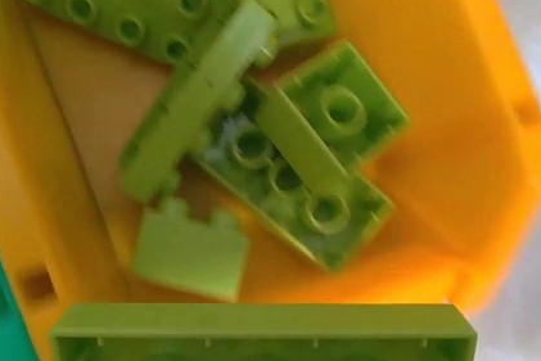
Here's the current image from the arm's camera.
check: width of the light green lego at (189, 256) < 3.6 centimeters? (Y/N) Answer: Y
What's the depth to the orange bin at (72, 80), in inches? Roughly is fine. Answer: 7 inches
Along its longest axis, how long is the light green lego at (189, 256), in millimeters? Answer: 32 millimeters
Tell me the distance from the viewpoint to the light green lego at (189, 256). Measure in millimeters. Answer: 147 millimeters
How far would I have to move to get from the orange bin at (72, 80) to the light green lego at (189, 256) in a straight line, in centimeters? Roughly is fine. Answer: 8 centimeters
